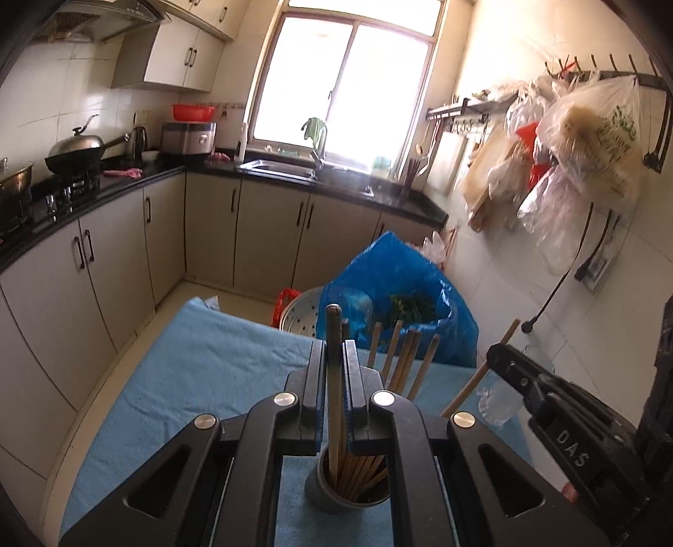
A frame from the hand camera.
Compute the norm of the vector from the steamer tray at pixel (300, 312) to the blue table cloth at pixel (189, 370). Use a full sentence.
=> Taking depth into account, the steamer tray at pixel (300, 312) and the blue table cloth at pixel (189, 370) are 49.9 centimetres apart.
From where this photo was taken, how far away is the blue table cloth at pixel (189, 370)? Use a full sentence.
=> The estimated depth of the blue table cloth at pixel (189, 370) from the camera is 32.8 centimetres.
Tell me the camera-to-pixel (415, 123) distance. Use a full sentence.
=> The distance between the lens and pixel (415, 123) is 144.6 centimetres.
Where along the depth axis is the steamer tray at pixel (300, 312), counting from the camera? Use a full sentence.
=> The estimated depth of the steamer tray at pixel (300, 312) from the camera is 81.2 centimetres.
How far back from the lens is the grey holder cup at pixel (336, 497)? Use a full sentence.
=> Looking through the camera, the grey holder cup at pixel (336, 497) is about 17.0 centimetres away.
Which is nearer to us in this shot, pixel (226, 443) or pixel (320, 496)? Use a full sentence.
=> In the depth comparison of pixel (226, 443) and pixel (320, 496), the closer one is pixel (226, 443).
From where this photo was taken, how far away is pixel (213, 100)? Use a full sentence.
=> The distance between the lens and pixel (213, 100) is 137.6 centimetres.
